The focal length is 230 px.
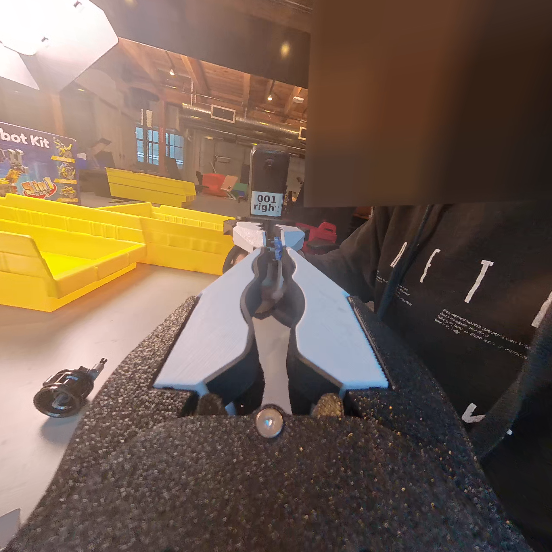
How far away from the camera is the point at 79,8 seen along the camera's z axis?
1.363 feet

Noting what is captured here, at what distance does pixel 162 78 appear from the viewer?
4599mm

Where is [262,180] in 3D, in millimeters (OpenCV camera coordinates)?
(-16, -114, 276)

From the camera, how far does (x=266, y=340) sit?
0.321m

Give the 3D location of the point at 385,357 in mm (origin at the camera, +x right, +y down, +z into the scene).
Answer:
(34, 25, 72)

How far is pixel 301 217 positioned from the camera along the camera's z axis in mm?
1447

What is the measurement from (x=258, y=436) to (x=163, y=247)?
0.493m

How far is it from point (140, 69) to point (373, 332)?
6.422 m

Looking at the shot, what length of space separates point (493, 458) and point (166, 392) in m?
0.209

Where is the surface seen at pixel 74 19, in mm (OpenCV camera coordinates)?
(-372, -473, 427)

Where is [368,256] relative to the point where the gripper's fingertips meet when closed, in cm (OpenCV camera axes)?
(15.6, -1.8, 23.7)

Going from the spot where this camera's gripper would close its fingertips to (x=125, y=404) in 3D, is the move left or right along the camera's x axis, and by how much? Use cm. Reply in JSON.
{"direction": "left", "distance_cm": 3.8}

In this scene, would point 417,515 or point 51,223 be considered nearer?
point 417,515

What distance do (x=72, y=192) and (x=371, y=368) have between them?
0.748m

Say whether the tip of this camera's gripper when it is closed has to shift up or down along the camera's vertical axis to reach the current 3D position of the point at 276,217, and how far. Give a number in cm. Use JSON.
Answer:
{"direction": "up", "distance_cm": 6.2}

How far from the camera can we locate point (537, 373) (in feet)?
0.448

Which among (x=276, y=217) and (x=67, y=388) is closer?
(x=67, y=388)

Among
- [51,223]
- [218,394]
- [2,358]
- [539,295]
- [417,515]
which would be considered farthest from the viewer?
[51,223]

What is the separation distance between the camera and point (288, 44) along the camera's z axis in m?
3.130

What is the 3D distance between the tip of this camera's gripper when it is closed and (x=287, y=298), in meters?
0.241

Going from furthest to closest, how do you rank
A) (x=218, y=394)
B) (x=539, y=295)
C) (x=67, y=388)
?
(x=67, y=388)
(x=539, y=295)
(x=218, y=394)

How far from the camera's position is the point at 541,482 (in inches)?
5.09

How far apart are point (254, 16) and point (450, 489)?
4.435m

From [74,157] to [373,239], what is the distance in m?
0.683

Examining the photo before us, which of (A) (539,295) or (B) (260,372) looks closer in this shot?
(A) (539,295)

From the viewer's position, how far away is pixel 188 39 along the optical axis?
10.247 feet

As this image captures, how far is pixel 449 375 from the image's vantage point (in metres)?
0.184
